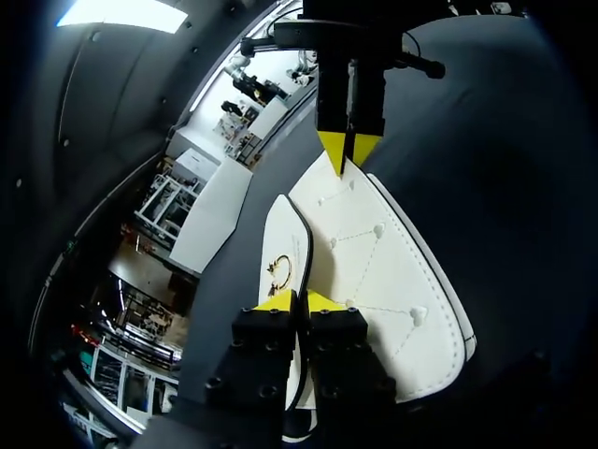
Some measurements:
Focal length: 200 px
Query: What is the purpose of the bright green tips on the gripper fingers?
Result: The tips of the gripper fingers are yellow, not bright green.
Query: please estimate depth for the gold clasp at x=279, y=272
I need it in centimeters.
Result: 14.6 cm
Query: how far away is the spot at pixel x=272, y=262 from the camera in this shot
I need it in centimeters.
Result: 16.5 cm
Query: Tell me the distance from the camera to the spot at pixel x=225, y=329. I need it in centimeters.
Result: 29.4 cm
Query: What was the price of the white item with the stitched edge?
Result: The photo cannot show its price.
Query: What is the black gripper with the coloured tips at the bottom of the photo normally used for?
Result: Grasping and holding objects.
